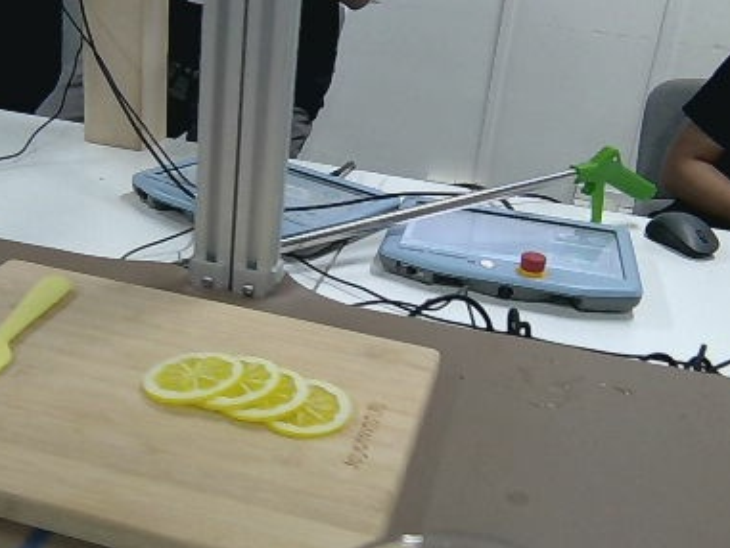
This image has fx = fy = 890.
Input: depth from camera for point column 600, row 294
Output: approximately 97.0 centimeters
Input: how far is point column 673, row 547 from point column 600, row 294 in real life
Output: approximately 51.8 centimeters
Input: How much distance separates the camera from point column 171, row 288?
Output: approximately 67.2 centimeters
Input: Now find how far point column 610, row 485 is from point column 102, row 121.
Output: approximately 104.4 centimeters
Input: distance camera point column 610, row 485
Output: approximately 52.0 centimeters
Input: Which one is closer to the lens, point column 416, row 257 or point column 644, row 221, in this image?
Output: point column 416, row 257
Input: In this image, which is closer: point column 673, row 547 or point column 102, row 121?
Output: point column 673, row 547
